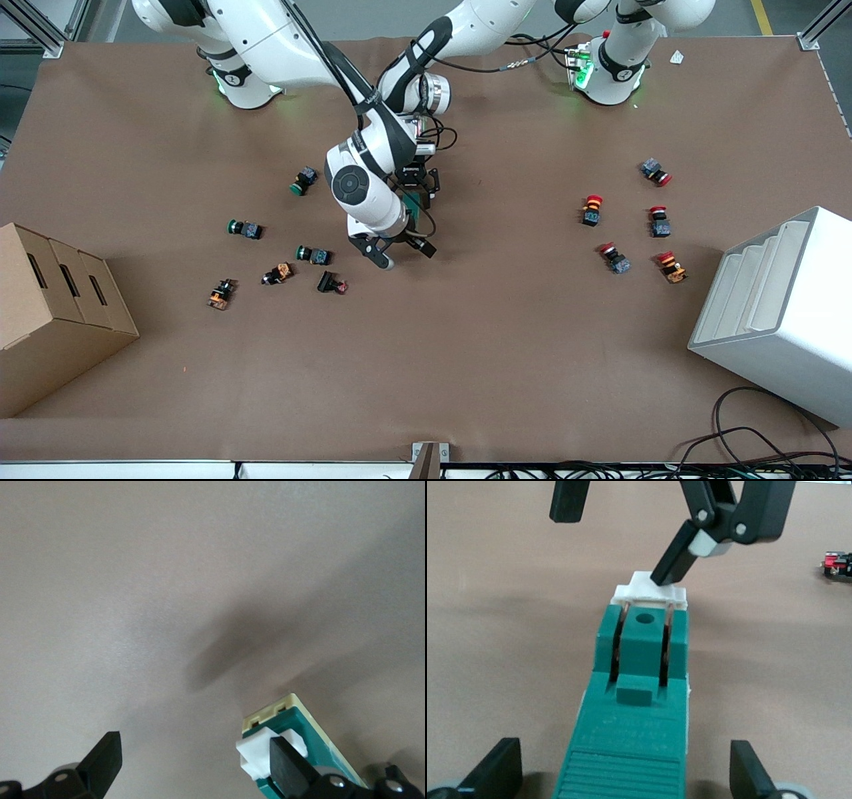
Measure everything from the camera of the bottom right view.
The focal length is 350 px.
Tell me if the surface at x=674, y=643 is farther away than the surface at x=477, y=630.
Nope
Check whether the distance from the camera to the surface at x=507, y=514 exceeds 40 inches.
Nope
How far is the load switch at x=638, y=704 located from the surface at x=507, y=514? Answer in a sentence.
As the crow flies, the load switch at x=638, y=704 to the surface at x=507, y=514 is 14 inches.
How far does the camera sit from the load switch at x=638, y=704? Answer in a sentence.
Seen from the camera, the load switch at x=638, y=704 lies at a depth of 6 inches.
